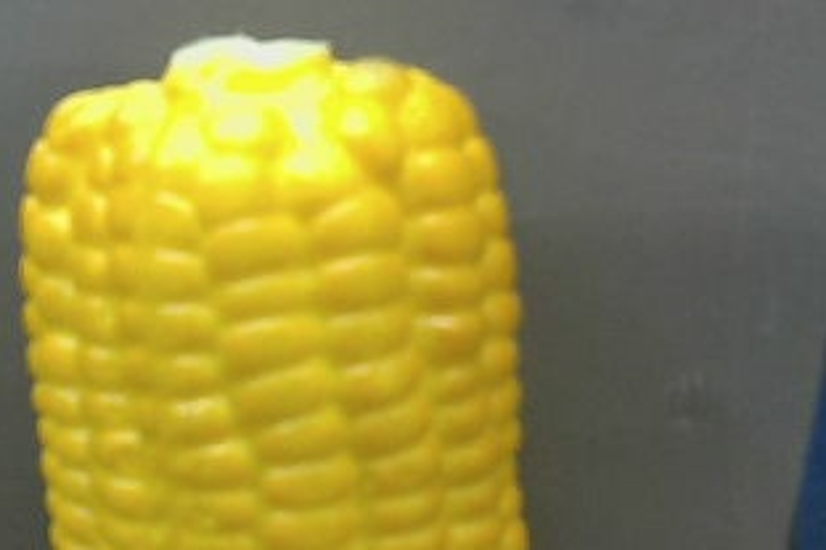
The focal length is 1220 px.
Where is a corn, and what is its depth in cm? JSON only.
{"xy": [274, 313], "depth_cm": 10.7}
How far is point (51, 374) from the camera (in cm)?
12.2
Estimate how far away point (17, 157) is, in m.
0.156
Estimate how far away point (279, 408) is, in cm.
10.8
